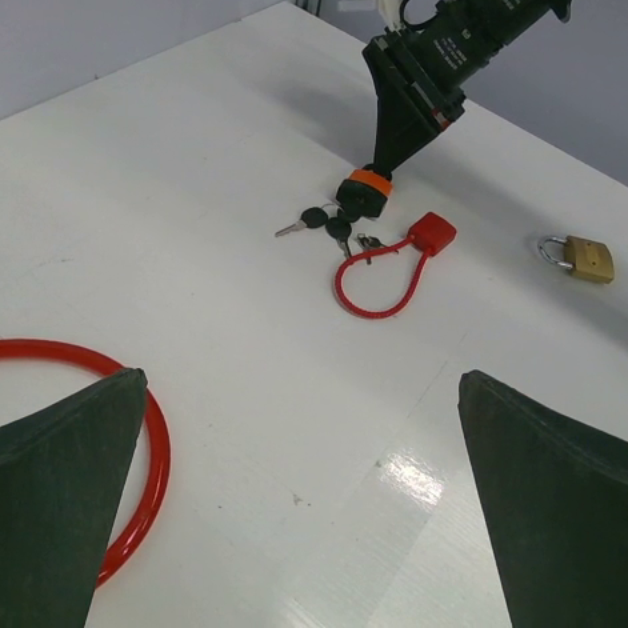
Prompt: Would tapping the brass padlock from the left move it closer to the middle of the image?
A) no
B) yes
Response: A) no

Prompt: Suppose a gust pushed the key at <314, 218> rightward in the camera's view. Would that bring it nearer to the brass padlock side to side?
A) no
B) yes
Response: B) yes

